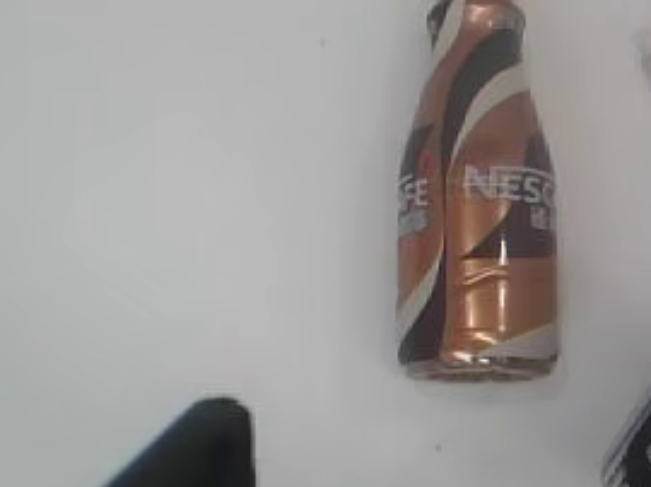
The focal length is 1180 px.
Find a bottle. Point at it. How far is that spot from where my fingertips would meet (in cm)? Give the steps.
Where the fingertips would meet: at (517, 481), depth ≈ 12.0 cm
Bottle: at (478, 182), depth ≈ 40.5 cm
Forward = object depth - fingertip depth = 40.5 - 12.0 = 28.5 cm
Right of the fingertips ≈ -0.8 cm
Down from the fingertips ≈ -2.7 cm
Straight-line distance = √(forward² + right² + down²) = √(28.5² + (-0.8)² + (-2.7)²) = 28.6 cm
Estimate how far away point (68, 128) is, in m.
0.448
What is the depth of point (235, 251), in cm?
44.6
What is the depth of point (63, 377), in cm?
42.9
